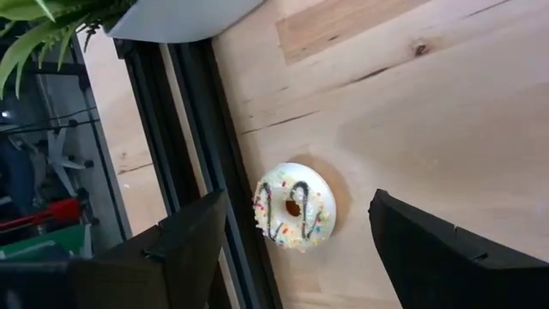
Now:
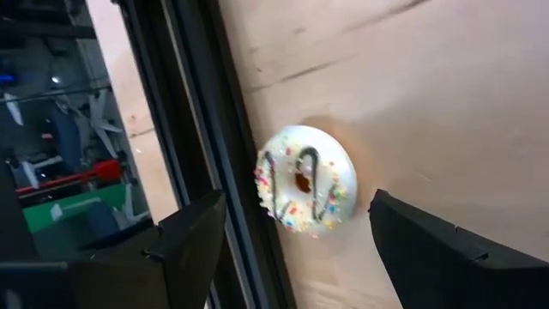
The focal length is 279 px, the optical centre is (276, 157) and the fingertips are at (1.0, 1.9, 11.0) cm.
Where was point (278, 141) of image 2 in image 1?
[275, 175]
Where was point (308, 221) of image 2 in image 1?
[298, 239]
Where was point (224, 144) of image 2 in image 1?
[222, 176]
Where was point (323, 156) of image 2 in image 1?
[312, 189]
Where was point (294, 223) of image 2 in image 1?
[286, 241]
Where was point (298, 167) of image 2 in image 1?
[291, 196]
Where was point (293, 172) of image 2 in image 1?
[286, 201]
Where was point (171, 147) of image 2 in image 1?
[170, 180]
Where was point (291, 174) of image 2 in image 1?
[283, 202]
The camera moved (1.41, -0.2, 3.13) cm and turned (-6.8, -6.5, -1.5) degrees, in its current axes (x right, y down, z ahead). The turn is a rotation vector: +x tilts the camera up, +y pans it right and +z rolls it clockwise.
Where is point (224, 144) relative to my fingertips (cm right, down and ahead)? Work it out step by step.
Same point in image 1: (222, 176)
Lens distortion: small
Corrected for the turn = (222, 176) rotated by (6.8, 6.5, 1.5) degrees = (254, 142)
Disparity in x = 254 - 224 = 30 px
Pixels from centre = 254 - 276 = -22 px
Depth = (focal length · move right - pixels from centre · move ahead) / disparity = (279 · 1.41 - (-22) · 3.13) / 30 = (393.39 - (-68.86)) / 30 = 462.25 / 30 = 15.4 cm
Right of the camera = (x - centre x) · depth / focal length = (224 - 276) · 15.4 / 279 = -2.9 cm
Down from the camera = (y - centre y) · depth / focal length = (144 - 157) · 15.4 / 279 = -0.7 cm
From the fingertips = (right, down, depth) - fingertips = (-2.9, -0.7, 15.4) - (1.0, 1.9, 11.0) = (-3.9, -2.6, 4.4) cm
Would the fingertips close on that exact spot? no
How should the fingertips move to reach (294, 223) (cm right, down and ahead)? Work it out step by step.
Same point in image 1: (286, 241)
Lens distortion: small
Corrected for the turn = (286, 241) rotated by (6.8, 6.5, 1.5) degrees = (316, 207)
Disparity in x = 316 - 294 = 22 px
Pixels from centre = 316 - 276 = 40 px
Depth = (focal length · move right - pixels from centre · move ahead) / disparity = (279 · 1.41 - 40 · 3.13) / 22 = (393.39 - 125.2) / 22 = 268.19 / 22 = 12.2 cm
Right of the camera = (x - centre x) · depth / focal length = (294 - 276) · 12.2 / 279 = 0.8 cm
Down from the camera = (y - centre y) · depth / focal length = (223 - 157) · 12.2 / 279 = 2.9 cm
From the fingertips = (right, down, depth) - fingertips = (0.8, 2.9, 12.2) - (1.0, 1.9, 11.0) = (-0.2, 1.0, 1.2) cm
Would the fingertips close on that exact spot? maybe
